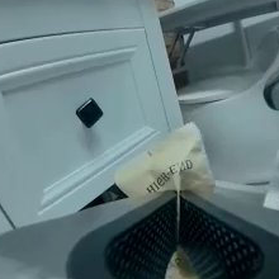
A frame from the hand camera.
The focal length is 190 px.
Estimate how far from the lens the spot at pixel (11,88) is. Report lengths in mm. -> The camera is 190 mm from the spot at pixel (11,88).
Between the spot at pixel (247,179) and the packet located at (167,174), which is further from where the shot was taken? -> The more distant is the spot at pixel (247,179).
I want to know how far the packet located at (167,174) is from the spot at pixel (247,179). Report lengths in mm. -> The distance is about 807 mm.
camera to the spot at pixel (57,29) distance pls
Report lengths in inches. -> It's 8.4 in away.
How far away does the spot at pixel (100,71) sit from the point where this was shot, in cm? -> It's roughly 26.4 cm from the lens.
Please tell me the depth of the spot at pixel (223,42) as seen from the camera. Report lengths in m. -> 0.955 m, roughly.
